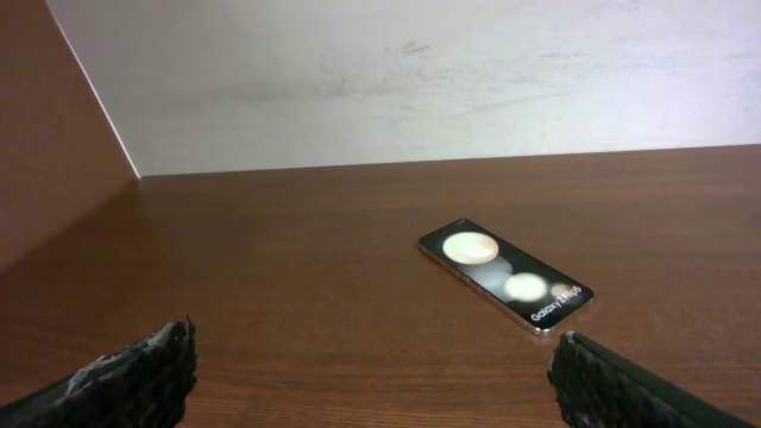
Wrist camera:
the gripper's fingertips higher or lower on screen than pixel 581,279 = lower
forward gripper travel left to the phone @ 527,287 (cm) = 21.0
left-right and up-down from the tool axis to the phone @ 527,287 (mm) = 131 to the right; 137 down
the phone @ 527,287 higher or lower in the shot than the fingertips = higher
